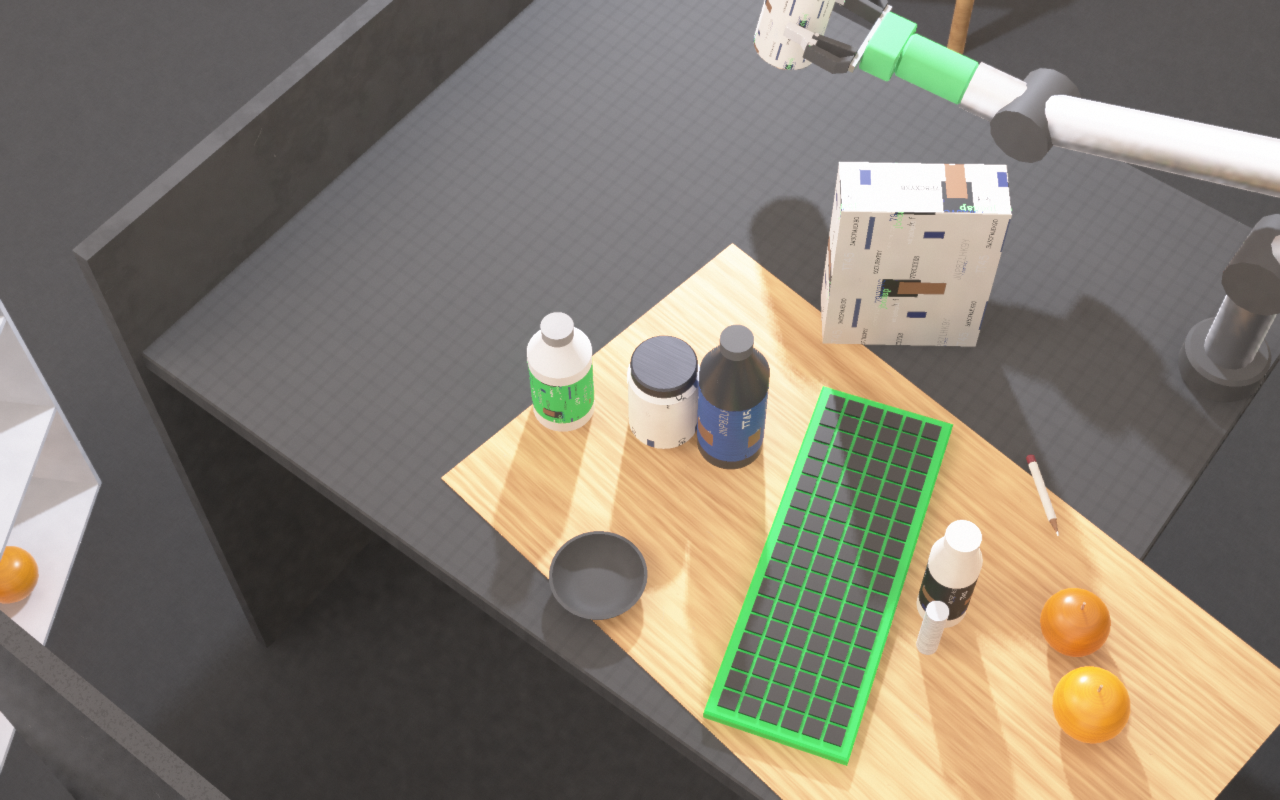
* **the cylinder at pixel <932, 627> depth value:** 146 cm
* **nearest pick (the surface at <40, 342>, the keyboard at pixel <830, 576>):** The keyboard at pixel <830, 576>
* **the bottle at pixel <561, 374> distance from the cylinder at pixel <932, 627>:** 40 cm
